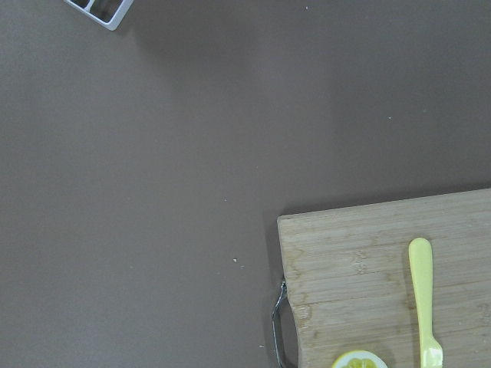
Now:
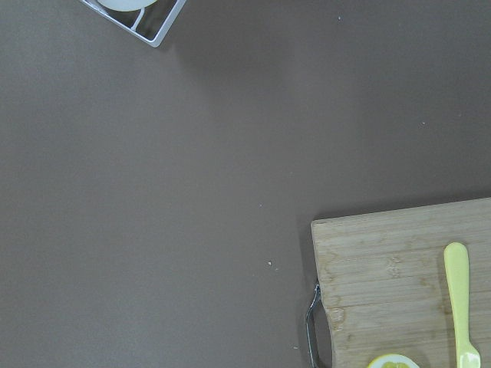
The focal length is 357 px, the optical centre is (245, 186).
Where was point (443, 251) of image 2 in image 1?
[408, 246]
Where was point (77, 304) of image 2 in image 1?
[26, 308]
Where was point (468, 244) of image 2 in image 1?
[432, 240]
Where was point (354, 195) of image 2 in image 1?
[321, 190]
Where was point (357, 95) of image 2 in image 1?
[325, 87]
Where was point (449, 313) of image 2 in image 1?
[413, 308]
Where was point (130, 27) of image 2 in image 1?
[83, 8]
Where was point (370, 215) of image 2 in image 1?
[336, 210]
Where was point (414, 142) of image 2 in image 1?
[381, 137]
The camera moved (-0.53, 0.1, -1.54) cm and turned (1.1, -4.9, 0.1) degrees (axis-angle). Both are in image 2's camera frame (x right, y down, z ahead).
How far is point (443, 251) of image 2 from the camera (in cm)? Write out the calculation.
Same point in image 1: (408, 246)
Lens distortion: small
Corrected for the turn = (408, 246) rotated by (-1.1, 4.9, -0.1) degrees = (447, 256)
Shift in y = 256 - 251 = 5 px, too small to triangulate
Estimated depth ≈ 34.0 cm
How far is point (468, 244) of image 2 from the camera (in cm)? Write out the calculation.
Same point in image 1: (432, 240)
Lens distortion: small
Corrected for the turn = (432, 240) rotated by (-1.1, 4.9, -0.1) degrees = (474, 250)
Shift in x = 474 - 468 = 6 px, too small to triangulate
Estimated depth ≈ 33.9 cm
